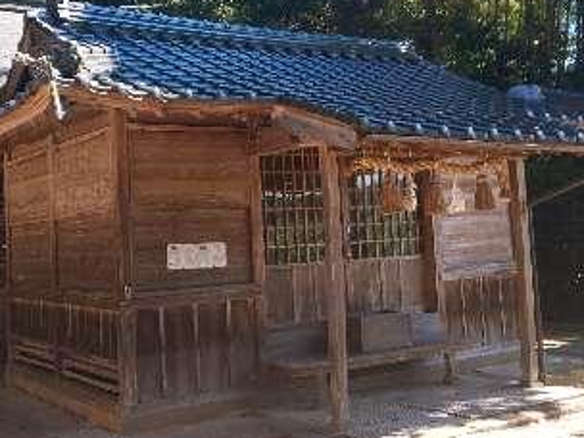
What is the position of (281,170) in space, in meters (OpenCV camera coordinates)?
(-0.13, -0.54, 8.16)

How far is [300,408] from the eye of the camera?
772cm

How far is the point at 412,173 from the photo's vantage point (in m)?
8.41

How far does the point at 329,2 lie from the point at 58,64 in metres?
14.9

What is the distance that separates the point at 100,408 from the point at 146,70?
3322 millimetres

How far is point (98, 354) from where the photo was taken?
743 cm

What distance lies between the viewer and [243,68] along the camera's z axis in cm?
845

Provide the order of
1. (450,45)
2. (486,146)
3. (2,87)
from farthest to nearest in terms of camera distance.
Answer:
(450,45), (2,87), (486,146)

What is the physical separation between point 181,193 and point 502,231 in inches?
199

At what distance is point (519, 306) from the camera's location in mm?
8986

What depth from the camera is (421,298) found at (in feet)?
30.9

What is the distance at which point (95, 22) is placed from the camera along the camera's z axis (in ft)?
28.1

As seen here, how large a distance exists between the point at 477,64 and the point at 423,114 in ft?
37.5

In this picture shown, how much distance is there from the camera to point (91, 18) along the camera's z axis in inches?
339

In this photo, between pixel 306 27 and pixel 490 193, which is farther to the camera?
pixel 306 27

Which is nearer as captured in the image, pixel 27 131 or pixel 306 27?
pixel 27 131

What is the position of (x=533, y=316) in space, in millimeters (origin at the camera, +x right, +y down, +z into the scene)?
(2765, 1117, 9051)

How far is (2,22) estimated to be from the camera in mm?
14061

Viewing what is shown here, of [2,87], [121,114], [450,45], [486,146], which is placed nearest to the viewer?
[121,114]

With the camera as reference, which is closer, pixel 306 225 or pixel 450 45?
pixel 306 225

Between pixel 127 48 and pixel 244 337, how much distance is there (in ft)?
11.2

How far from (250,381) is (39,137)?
3.76 m

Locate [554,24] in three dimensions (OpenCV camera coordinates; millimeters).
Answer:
(6058, -4571, 17946)
